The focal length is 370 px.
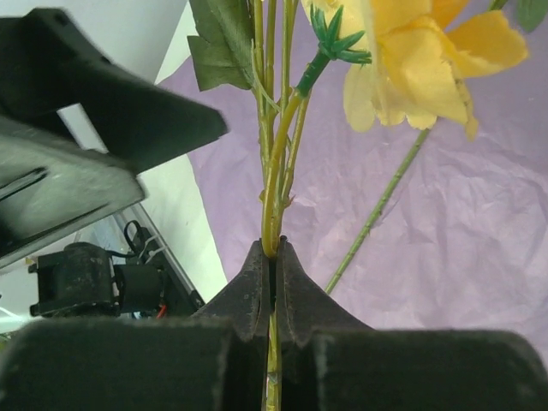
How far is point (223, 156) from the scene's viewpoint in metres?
0.421

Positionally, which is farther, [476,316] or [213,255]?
[213,255]

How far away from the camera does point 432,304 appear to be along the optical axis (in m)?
0.266

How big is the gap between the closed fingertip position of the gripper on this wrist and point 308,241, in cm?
19.9

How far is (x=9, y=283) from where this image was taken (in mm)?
382

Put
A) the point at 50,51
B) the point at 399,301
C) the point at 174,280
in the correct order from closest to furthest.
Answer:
the point at 50,51 → the point at 399,301 → the point at 174,280

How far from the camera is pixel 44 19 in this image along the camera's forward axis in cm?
19.4

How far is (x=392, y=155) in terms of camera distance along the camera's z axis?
0.299 meters

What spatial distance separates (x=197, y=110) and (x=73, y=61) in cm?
7.3

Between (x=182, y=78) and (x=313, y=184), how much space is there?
0.874ft

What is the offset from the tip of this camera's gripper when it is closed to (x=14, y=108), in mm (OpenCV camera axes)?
(-123, -63, 25)

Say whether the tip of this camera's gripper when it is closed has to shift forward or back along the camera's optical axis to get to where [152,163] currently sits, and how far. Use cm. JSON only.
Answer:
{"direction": "forward", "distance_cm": 6.4}

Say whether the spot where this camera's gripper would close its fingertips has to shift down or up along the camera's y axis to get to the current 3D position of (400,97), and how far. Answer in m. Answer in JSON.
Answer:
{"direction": "up", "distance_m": 0.049}

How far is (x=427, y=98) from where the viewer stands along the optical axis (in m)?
0.106

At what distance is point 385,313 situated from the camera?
29.0 cm

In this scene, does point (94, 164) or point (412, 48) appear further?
point (94, 164)

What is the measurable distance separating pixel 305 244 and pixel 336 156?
0.086 meters

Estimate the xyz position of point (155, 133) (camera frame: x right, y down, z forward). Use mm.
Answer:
(-65, -40, 203)

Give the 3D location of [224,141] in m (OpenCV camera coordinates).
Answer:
(-0.056, -0.073, 0.425)

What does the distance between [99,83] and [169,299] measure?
340 millimetres

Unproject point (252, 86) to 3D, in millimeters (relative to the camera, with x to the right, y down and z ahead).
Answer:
(-8, -45, 140)

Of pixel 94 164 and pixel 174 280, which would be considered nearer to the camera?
pixel 94 164

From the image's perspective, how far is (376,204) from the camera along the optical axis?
30.5 cm

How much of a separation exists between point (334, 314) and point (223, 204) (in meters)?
0.340

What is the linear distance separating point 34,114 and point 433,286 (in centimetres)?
27.0

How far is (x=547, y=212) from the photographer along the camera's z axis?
0.221 metres

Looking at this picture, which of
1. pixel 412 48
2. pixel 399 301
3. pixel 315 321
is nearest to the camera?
pixel 315 321
